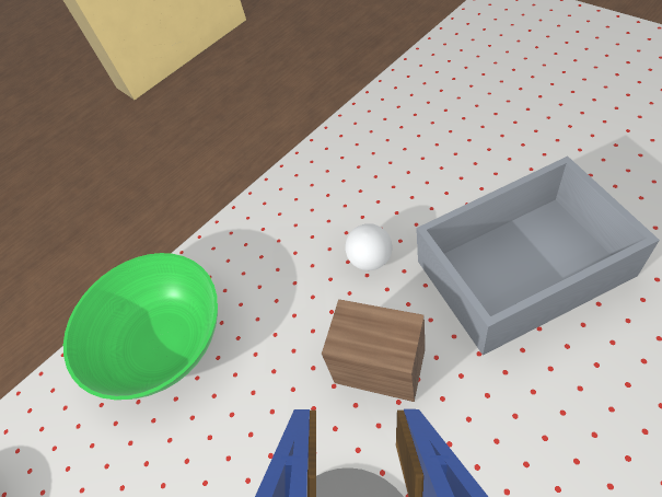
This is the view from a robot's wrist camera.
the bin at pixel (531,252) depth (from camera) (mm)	469
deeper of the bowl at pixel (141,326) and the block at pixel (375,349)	bowl
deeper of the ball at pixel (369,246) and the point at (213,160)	point at (213,160)
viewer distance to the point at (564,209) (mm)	489
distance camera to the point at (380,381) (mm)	397
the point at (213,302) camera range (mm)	454
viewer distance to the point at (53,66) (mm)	2142
